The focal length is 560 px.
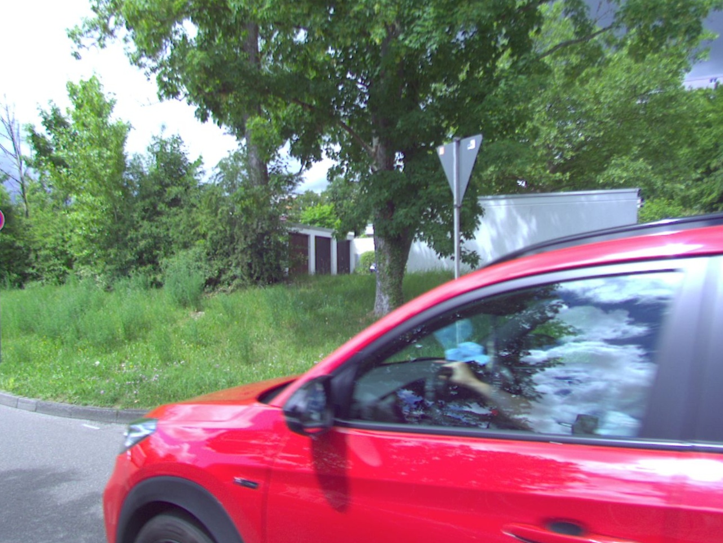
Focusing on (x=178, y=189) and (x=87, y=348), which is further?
(x=178, y=189)

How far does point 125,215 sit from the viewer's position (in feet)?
55.3

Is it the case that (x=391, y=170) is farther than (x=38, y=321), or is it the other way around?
(x=38, y=321)

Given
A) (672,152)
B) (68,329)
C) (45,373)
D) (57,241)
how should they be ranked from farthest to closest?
(672,152), (57,241), (68,329), (45,373)

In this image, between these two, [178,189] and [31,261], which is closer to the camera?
[178,189]

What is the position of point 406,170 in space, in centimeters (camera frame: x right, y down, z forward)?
(89, -201, 1189)

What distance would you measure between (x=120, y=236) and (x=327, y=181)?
23.9ft

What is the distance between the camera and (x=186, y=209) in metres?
17.0

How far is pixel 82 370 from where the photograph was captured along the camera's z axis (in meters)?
8.30

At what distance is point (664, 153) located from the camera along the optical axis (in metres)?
29.2

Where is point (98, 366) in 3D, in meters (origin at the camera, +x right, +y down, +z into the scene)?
(-4.27, 1.49, 8.66)

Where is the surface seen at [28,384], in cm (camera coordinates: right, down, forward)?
(-501, 165, 792)

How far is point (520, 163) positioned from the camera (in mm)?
9263

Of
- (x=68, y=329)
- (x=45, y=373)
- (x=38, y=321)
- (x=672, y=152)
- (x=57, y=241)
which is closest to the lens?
(x=45, y=373)

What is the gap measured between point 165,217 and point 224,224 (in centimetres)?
243

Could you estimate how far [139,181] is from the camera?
17395 mm

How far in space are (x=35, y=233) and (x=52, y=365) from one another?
15462 millimetres

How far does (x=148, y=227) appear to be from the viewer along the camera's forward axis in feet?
49.8

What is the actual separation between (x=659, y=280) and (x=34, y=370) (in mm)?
9743

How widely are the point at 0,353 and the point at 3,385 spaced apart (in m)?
2.85

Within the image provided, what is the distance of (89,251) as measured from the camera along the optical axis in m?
17.2

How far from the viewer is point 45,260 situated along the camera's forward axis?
69.0 ft

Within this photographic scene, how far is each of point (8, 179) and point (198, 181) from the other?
1213cm
